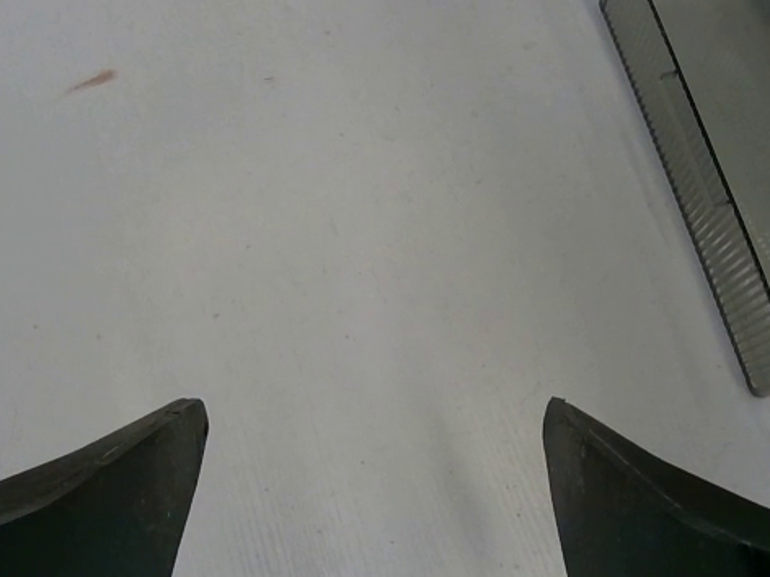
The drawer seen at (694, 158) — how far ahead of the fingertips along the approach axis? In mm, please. Around 181 millimeters forward.
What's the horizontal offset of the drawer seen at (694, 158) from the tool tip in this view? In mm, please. Estimate: 145 millimeters right.
